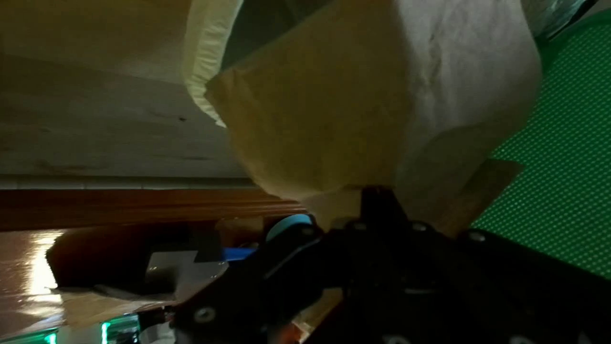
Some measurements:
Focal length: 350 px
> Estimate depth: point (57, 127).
428 mm
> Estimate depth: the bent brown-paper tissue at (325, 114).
149 mm
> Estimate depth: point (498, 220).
245 mm
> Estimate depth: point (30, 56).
356 mm
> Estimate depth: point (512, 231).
238 mm
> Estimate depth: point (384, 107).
147 mm
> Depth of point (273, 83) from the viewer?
148 mm
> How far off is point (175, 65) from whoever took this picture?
424 mm
